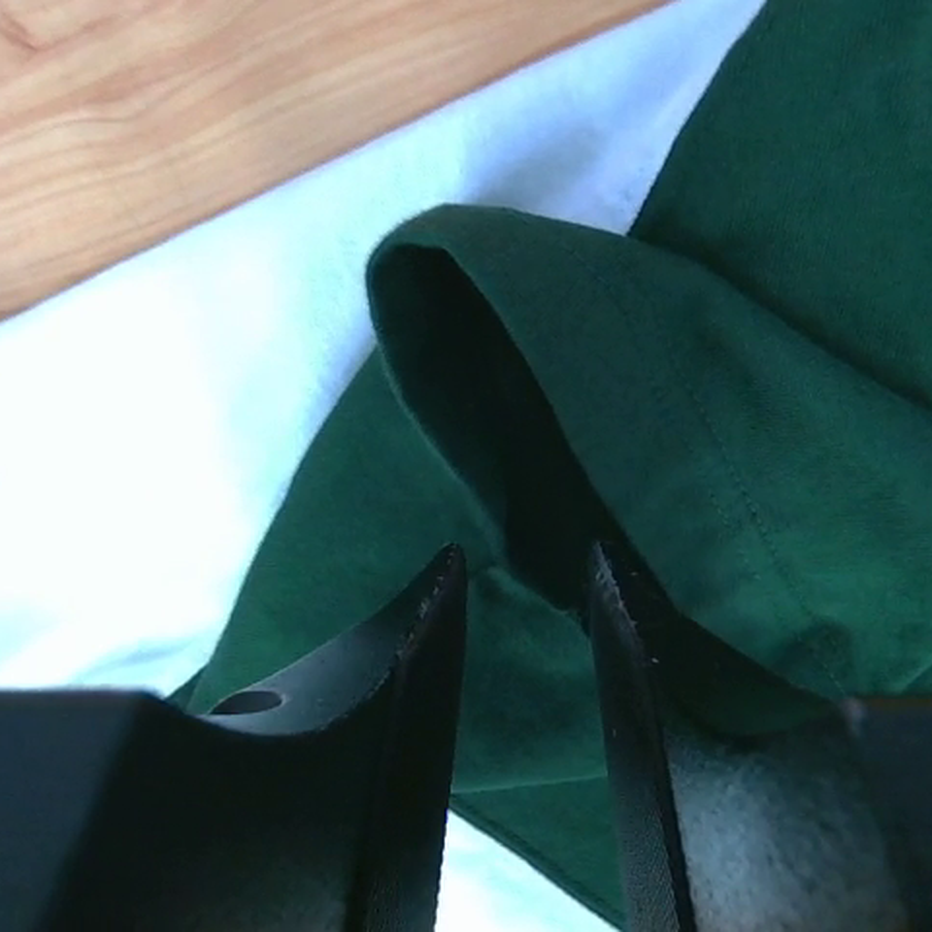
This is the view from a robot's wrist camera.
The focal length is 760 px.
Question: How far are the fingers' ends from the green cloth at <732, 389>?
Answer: ~52 millimeters.

